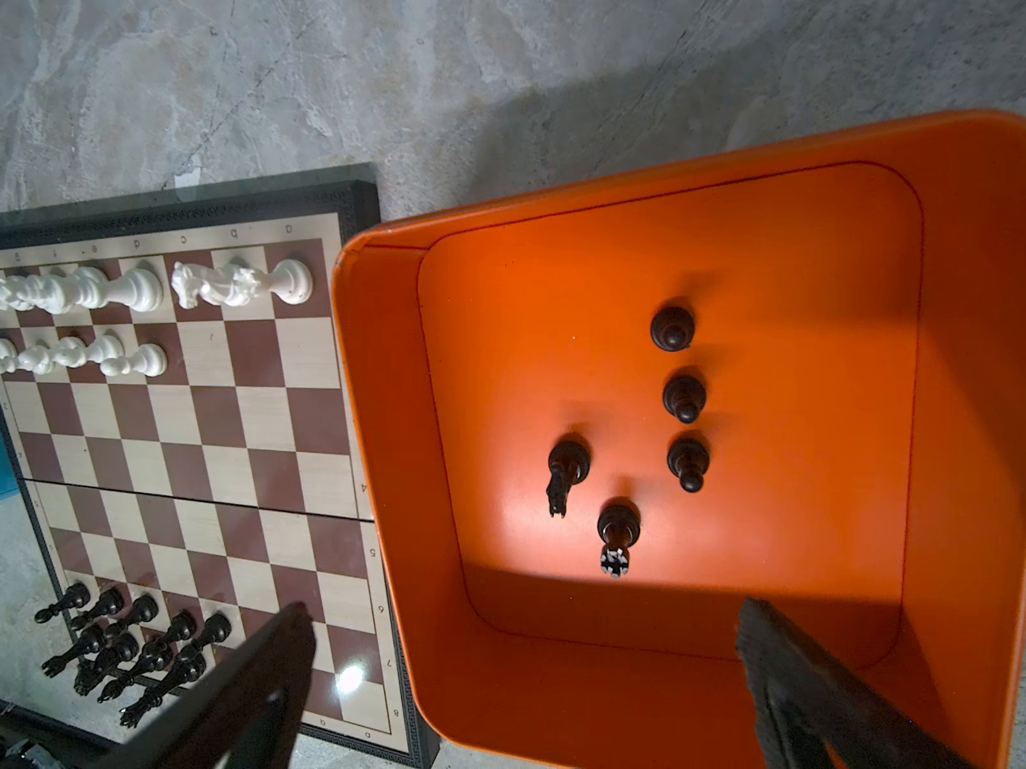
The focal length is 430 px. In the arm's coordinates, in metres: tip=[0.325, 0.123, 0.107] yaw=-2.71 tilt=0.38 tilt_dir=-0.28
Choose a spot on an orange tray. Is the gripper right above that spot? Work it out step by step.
Orange tray: pixel (1023, 399)
Spot straight below the gripper: (581, 465)
Gap right in the image ≈ 0.106 m
Gap up in the image ≈ 0.045 m
Image right, in the arm's axes = (cos(yaw), sin(yaw)) = (cos(-2.71), sin(-2.71)) = (-0.908, -0.418)
Image up, in the arm's axes = (-sin(yaw), cos(yaw)) = (0.418, -0.908)
Move = gap right · image right + gap up · image up = 0.106 · (-0.908, -0.418) + 0.045 · (0.418, -0.908) = (-0.077, -0.085) m
Goal = tip + move = (0.325, 0.123) + (-0.077, -0.085) = (0.248, 0.038) m
Length of the move = √((-0.077)² + (-0.085)²) = 0.115 m
Lined up (within 0.02 m)? 0.115 ≥ 0.02, so no
